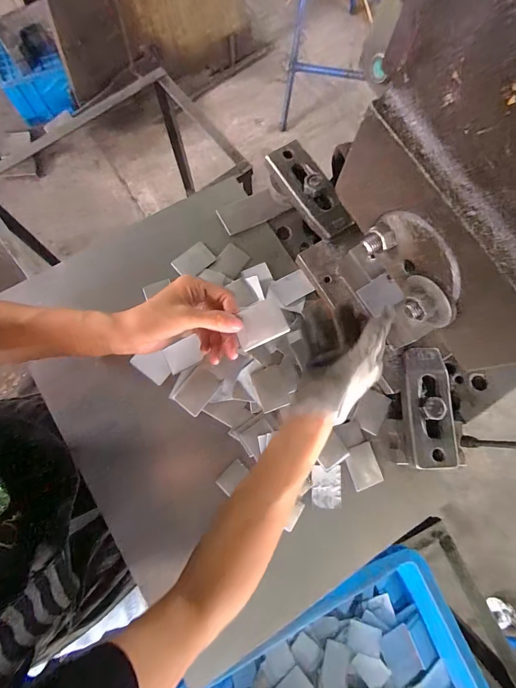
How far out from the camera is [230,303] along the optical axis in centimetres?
32.4

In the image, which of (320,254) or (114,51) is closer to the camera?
(320,254)

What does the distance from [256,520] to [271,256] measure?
31.0cm

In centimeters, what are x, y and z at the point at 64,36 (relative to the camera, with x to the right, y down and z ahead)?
(-61.9, -98.3, 110.5)

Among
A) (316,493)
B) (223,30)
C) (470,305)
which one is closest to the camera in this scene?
(470,305)

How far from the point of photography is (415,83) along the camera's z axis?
17.4cm

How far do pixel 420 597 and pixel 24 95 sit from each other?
1860 millimetres

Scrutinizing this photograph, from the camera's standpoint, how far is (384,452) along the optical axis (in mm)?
409

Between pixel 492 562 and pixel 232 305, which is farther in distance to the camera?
pixel 492 562

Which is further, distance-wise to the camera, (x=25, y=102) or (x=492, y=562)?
(x=25, y=102)

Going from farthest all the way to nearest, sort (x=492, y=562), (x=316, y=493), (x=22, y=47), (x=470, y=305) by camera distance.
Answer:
(x=22, y=47)
(x=492, y=562)
(x=316, y=493)
(x=470, y=305)

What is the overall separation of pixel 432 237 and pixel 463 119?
60 millimetres

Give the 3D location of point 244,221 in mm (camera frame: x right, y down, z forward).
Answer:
(-18, -165, 464)

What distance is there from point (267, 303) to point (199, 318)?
6.4 cm

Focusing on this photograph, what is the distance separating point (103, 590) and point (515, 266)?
50.5 cm

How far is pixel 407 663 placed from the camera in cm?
49.0

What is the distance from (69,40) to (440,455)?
157.1 cm

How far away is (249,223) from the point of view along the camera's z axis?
46.5 cm

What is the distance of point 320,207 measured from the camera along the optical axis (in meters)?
0.427

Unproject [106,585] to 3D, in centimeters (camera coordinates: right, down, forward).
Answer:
(-17.8, 28.3, 40.6)

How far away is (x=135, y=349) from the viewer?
12.67 inches

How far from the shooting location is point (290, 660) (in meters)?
0.484

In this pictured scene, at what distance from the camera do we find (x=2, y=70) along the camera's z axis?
1.203 meters
